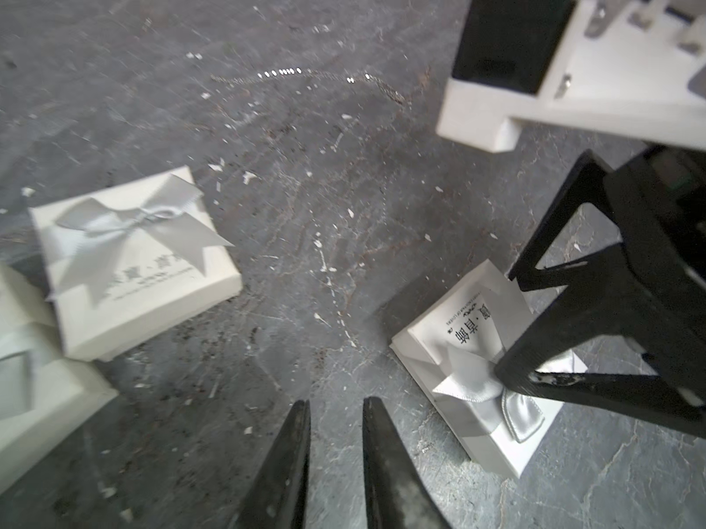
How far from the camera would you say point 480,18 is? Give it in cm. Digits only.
9.4
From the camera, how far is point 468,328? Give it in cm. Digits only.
15.9
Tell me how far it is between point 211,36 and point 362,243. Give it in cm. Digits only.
25.4
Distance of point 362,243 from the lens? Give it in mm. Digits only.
216
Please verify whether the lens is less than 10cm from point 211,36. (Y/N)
N
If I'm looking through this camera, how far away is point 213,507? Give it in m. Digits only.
0.136
